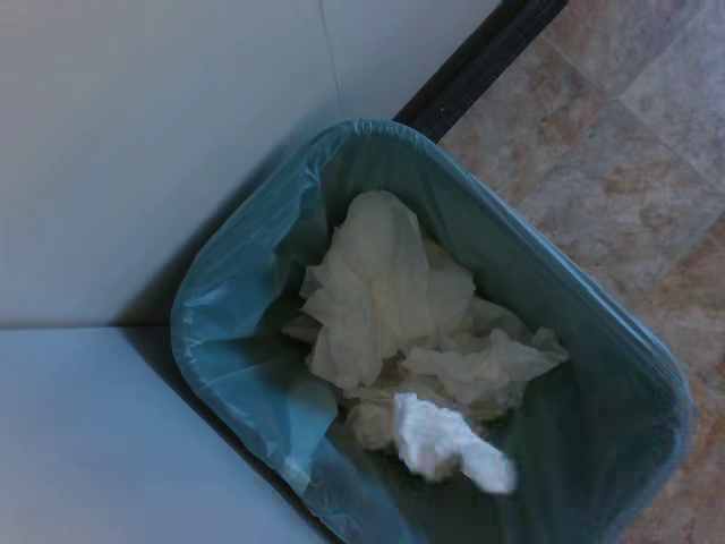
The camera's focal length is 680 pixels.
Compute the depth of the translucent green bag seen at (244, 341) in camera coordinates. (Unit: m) roughly 0.625 m
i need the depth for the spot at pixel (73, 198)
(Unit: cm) roughly 35.7 cm
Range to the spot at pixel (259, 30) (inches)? roughly 15.3 in
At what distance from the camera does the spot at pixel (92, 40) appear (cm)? roughly 27.9 cm
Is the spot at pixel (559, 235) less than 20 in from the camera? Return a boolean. false
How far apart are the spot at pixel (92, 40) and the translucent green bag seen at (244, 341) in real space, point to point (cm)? roughly 37.9 cm
